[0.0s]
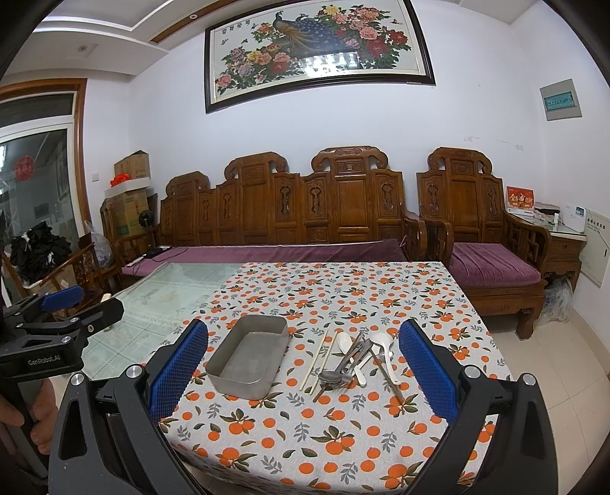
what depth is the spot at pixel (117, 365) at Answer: I'd estimate 1.4 ft.
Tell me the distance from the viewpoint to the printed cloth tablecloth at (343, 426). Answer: About 1.0 ft.
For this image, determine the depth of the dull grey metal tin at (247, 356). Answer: Around 1.6 ft.
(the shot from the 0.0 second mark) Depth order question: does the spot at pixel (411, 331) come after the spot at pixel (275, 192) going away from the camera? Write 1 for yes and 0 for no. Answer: 0
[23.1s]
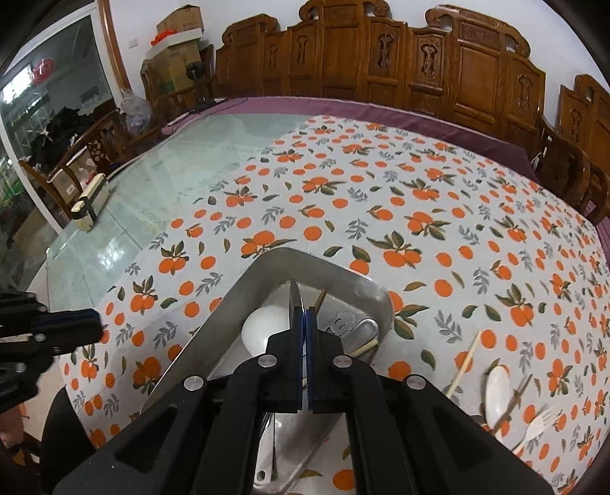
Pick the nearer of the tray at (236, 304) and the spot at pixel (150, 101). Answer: The closer one is the tray at (236, 304).
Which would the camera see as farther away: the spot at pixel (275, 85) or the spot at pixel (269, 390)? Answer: The spot at pixel (275, 85) is more distant.
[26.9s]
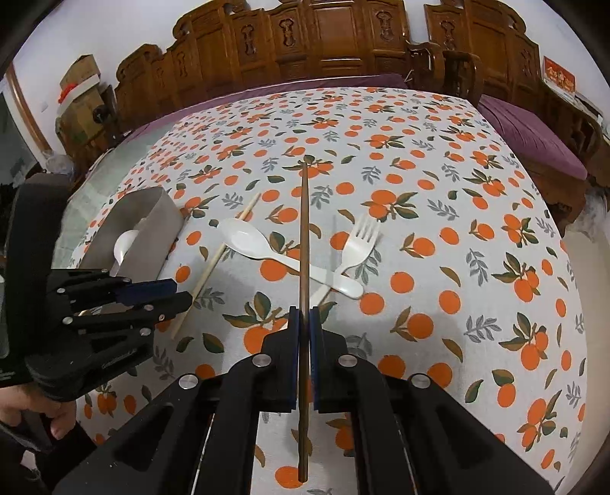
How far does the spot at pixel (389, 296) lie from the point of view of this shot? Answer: I'd estimate 0.6 ft.
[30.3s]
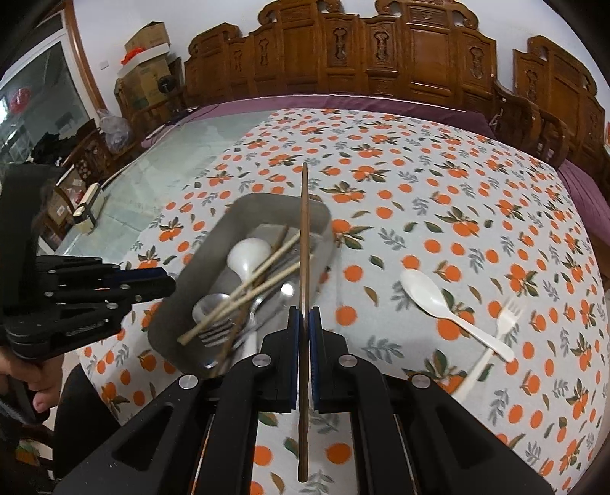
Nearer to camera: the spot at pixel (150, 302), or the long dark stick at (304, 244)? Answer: The long dark stick at (304, 244), it seems.
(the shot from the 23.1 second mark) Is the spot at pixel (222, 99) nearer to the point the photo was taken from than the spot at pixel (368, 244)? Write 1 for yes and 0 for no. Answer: 0
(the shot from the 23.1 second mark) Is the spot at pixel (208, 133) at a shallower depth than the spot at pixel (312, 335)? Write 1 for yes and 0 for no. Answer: 0
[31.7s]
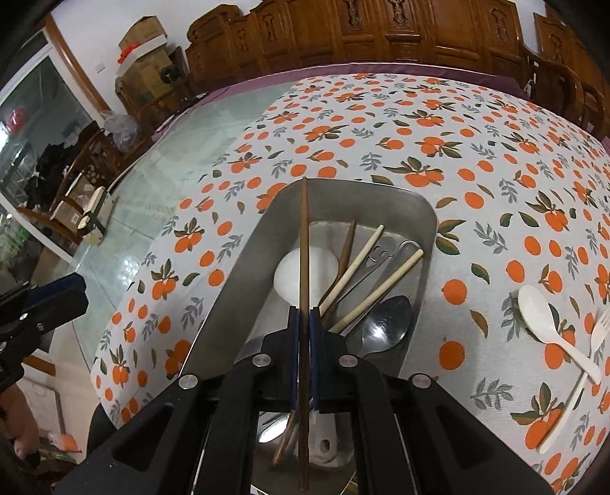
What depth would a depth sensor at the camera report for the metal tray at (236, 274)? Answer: I'd estimate 0.5 ft.
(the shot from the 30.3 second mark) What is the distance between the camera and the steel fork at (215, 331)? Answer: Approximately 0.7 ft.
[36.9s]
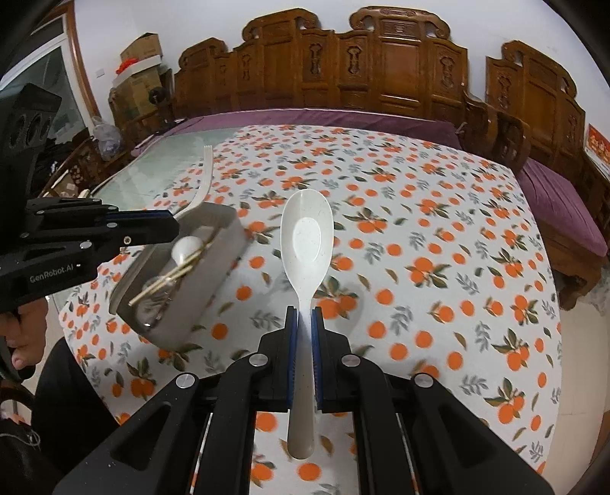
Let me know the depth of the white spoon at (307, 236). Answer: 0.5 ft or so.
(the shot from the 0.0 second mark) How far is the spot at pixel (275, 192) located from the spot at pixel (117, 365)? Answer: I'd say 4.8 ft.
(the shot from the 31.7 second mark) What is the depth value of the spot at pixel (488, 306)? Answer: 0.4 ft, roughly.
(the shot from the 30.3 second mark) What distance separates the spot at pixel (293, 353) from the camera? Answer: That's 0.3 ft.
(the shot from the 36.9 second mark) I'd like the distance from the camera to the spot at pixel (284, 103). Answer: 3.9 ft, roughly.
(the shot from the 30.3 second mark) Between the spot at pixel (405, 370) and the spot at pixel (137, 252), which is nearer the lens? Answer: The spot at pixel (405, 370) is closer.
